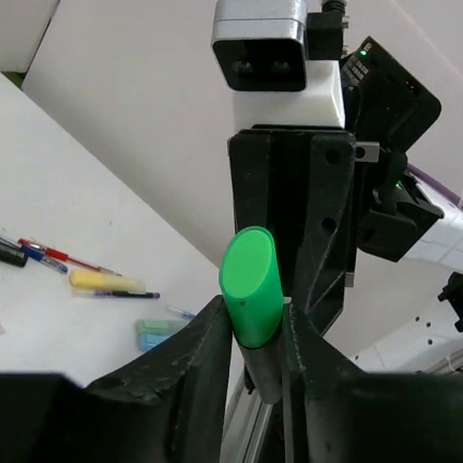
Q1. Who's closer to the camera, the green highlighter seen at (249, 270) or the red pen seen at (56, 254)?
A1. green highlighter

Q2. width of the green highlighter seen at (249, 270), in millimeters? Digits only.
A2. 16

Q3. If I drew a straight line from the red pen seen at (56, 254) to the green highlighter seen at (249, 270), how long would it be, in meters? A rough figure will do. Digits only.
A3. 0.55

